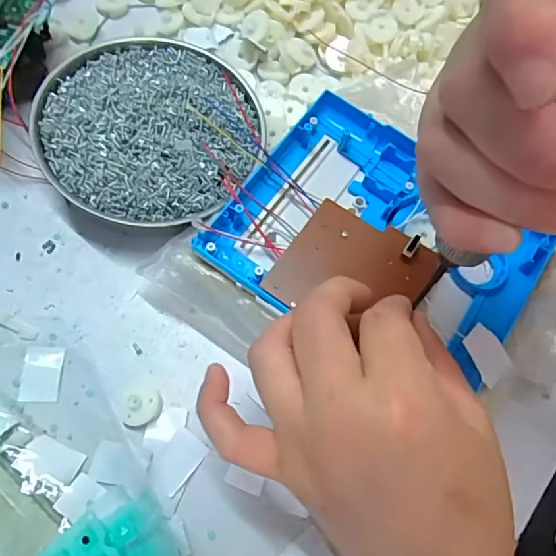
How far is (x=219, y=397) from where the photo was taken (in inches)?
8.38

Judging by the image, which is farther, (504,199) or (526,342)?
(526,342)

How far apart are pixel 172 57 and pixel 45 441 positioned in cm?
24.3

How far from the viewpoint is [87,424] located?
268 mm

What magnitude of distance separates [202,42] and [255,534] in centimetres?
31.4

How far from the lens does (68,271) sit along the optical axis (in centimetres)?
29.6

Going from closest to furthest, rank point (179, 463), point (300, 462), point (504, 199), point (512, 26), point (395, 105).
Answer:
1. point (512, 26)
2. point (504, 199)
3. point (300, 462)
4. point (179, 463)
5. point (395, 105)

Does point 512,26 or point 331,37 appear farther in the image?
point 331,37

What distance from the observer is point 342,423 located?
0.179 m

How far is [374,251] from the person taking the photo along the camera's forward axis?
10.93 inches

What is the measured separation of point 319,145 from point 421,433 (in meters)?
0.192

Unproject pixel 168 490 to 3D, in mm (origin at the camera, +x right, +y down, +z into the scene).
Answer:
(-56, 109, 258)

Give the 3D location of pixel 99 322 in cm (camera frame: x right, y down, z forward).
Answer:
(-10.2, 2.5, 28.8)

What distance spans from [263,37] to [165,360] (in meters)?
0.236

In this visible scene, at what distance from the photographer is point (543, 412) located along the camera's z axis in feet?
0.972

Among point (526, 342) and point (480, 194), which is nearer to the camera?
point (480, 194)

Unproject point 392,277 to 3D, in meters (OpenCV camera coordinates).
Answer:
(0.062, 0.000, 0.271)

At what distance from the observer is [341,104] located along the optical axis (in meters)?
0.305

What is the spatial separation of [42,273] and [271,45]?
22.0 cm

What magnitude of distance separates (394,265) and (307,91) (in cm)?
15.4

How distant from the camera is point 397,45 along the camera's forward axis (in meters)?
0.364

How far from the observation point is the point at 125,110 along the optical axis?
299 mm

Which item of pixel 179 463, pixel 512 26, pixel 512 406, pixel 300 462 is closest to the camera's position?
pixel 512 26
